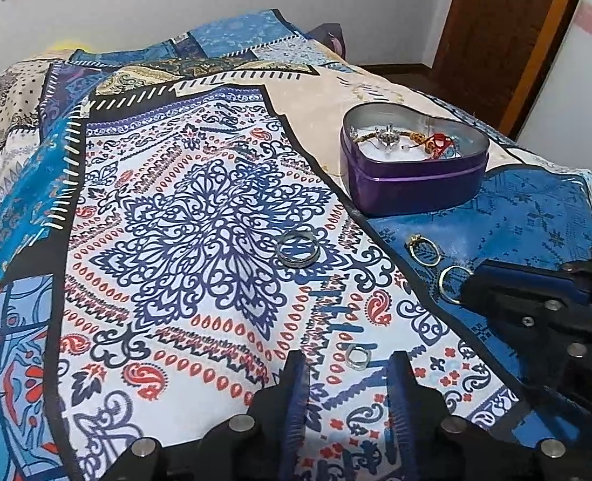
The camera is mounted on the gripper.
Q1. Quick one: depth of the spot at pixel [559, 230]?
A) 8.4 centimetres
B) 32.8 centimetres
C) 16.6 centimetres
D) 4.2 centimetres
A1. C

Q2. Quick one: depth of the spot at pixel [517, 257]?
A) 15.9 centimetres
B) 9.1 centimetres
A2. A

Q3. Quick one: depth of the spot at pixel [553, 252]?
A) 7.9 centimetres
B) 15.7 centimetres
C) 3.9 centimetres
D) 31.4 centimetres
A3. B

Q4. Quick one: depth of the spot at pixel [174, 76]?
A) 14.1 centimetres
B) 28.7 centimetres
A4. B

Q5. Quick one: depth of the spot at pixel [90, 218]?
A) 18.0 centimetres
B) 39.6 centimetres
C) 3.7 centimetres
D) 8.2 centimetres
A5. A

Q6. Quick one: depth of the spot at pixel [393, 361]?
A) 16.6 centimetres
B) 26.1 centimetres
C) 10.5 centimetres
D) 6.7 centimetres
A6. C

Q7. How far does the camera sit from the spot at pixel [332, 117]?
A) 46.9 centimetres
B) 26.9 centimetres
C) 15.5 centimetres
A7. B

